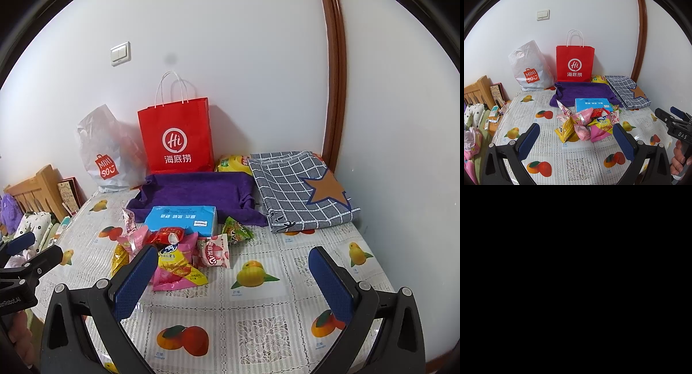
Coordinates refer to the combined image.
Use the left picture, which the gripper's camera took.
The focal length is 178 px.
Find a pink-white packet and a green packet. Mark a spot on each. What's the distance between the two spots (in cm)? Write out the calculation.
Pink-white packet: at (216, 253), depth ≈ 32.2 cm
Green packet: at (236, 231), depth ≈ 35.7 cm
Gap in the image plane ≈ 5.2 cm
Depth gap = 35.7 - 32.2 = 3.5 cm
Total distance = √(gap in the image plane² + depth gap²) = √(5.2² + 3.5²) = 6.3 cm
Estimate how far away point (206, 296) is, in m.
0.262
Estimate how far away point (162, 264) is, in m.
0.263
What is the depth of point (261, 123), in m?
0.611
